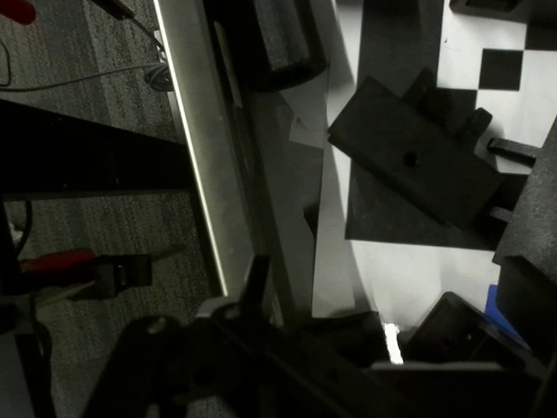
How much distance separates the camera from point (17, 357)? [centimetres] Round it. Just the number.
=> 23
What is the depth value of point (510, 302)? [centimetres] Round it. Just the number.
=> 15
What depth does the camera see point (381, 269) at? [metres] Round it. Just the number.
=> 0.23
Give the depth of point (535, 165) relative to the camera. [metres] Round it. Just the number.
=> 0.18
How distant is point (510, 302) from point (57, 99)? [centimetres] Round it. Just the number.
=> 108
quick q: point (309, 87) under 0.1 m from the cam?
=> No
